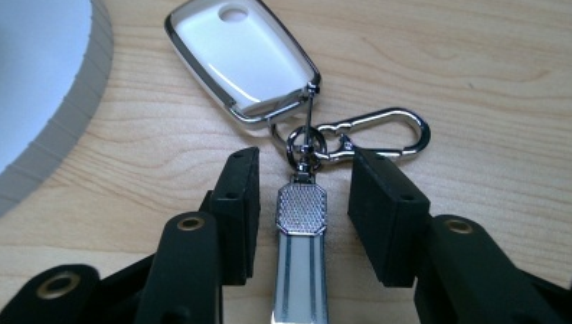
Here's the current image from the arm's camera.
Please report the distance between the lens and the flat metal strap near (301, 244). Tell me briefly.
The flat metal strap near (301, 244) sits about 8.2 centimetres away.
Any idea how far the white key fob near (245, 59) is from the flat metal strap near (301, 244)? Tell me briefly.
~7.5 centimetres
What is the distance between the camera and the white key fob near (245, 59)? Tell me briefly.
12.2 centimetres.
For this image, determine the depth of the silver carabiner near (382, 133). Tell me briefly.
Its depth is about 12.2 centimetres.
